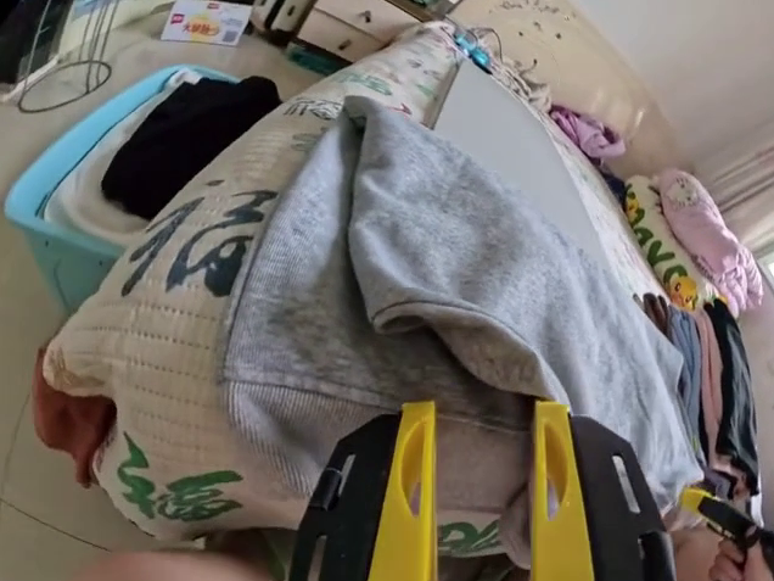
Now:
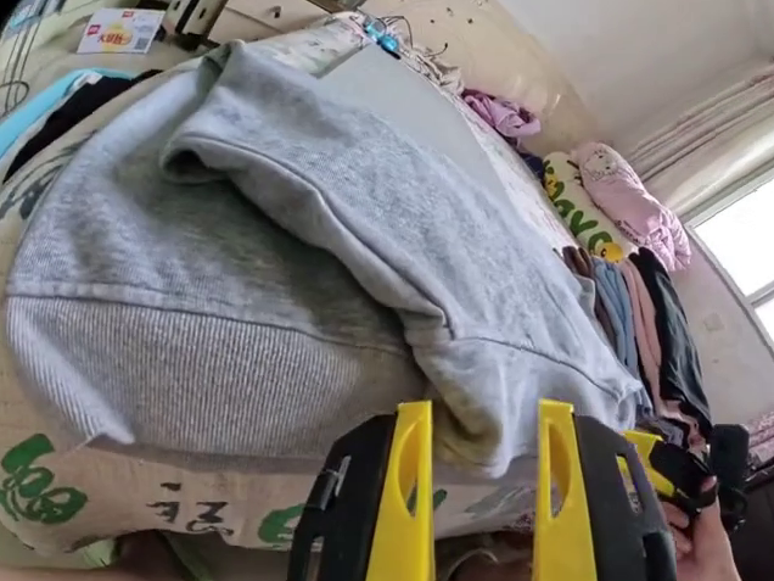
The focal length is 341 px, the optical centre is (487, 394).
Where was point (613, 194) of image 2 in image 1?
[692, 227]
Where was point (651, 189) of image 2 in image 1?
[730, 222]
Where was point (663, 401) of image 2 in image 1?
[717, 455]
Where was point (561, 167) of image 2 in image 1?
[643, 193]
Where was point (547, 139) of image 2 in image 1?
[630, 161]
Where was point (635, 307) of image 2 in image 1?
[704, 361]
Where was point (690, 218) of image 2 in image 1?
[765, 254]
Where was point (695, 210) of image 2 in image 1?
[771, 246]
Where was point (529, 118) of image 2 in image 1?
[614, 139]
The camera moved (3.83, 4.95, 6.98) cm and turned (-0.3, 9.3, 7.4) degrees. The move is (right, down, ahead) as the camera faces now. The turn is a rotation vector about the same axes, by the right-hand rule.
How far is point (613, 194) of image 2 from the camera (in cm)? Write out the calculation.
Match in image 1: (692, 227)
Lens distortion: too large to triangulate
Estimated depth ≈ 144.8 cm
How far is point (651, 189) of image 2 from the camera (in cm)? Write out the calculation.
Match in image 1: (730, 222)
Lens distortion: too large to triangulate
Estimated depth ≈ 189.9 cm
